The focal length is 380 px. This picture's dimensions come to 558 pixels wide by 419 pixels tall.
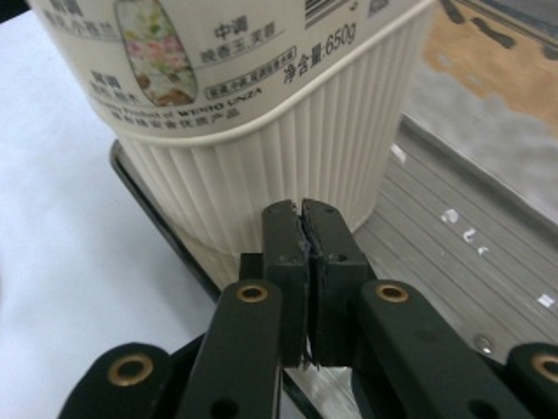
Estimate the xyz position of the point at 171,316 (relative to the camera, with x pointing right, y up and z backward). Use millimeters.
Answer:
(-50, -50, -175)

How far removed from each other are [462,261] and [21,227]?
23.0 centimetres

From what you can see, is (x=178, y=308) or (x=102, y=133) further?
(x=102, y=133)

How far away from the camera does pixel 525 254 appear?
18.1 cm

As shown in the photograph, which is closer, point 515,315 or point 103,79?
point 103,79

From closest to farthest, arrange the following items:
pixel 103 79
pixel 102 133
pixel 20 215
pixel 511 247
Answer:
pixel 103 79
pixel 511 247
pixel 20 215
pixel 102 133

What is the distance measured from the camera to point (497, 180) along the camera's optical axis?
0.651 feet

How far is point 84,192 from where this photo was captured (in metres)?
0.212

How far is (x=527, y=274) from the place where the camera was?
176 millimetres

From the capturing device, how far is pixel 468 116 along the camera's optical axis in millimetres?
193

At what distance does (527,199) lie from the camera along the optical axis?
0.628 ft

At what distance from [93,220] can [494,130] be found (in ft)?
0.691

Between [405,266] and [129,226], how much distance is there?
142 millimetres

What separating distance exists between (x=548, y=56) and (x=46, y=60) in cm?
30.5

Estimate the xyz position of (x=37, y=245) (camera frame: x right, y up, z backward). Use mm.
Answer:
(-129, -19, -197)

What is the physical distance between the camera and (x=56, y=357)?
168 millimetres

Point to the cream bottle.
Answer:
[244,131]

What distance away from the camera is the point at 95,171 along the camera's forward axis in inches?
8.62
